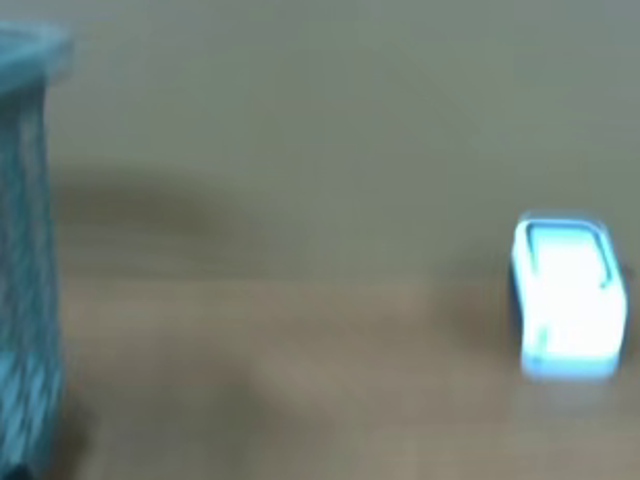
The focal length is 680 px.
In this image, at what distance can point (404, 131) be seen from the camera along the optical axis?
0.650 m

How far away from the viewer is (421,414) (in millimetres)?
518

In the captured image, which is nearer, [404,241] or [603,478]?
[603,478]

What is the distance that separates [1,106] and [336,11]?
330 millimetres

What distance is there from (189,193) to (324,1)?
22.6 cm

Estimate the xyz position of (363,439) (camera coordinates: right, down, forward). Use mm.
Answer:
(33, 148, 493)

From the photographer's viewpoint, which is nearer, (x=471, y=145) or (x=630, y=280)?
(x=471, y=145)

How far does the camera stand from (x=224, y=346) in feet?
1.982

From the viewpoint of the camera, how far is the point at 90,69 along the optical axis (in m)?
0.627

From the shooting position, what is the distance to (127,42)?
24.21 inches

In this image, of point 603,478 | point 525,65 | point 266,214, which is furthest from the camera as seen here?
point 266,214

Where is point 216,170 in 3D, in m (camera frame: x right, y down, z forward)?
(-0.099, -0.067, 0.669)

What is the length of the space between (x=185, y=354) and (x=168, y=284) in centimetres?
12.8

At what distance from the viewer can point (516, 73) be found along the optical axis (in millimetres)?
624

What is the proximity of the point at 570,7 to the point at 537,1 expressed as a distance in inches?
1.26

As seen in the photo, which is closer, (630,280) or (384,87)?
(384,87)

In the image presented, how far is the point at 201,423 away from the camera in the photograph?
1.686ft

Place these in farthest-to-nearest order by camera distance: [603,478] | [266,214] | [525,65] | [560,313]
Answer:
[266,214] > [525,65] > [560,313] > [603,478]

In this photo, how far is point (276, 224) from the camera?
69.5cm

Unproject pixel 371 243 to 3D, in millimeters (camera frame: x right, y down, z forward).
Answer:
(56, 3, 705)

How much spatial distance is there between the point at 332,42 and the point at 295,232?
0.194 m

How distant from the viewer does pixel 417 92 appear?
24.93 inches

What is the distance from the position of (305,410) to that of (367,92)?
298 mm
